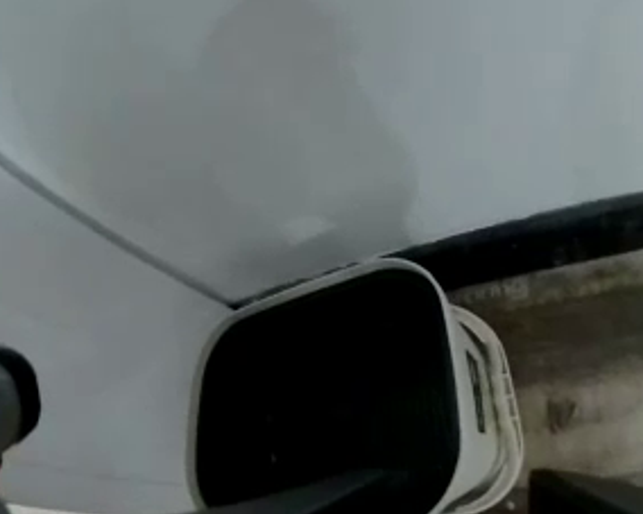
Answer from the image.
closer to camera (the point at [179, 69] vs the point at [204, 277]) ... the point at [179, 69]
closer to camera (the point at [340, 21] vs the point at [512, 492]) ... the point at [340, 21]
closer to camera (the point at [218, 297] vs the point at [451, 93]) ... the point at [451, 93]
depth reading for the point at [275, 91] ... 24.7 centimeters
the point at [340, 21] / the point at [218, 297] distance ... 41.0 centimeters
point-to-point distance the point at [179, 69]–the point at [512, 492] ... 46.9 centimeters
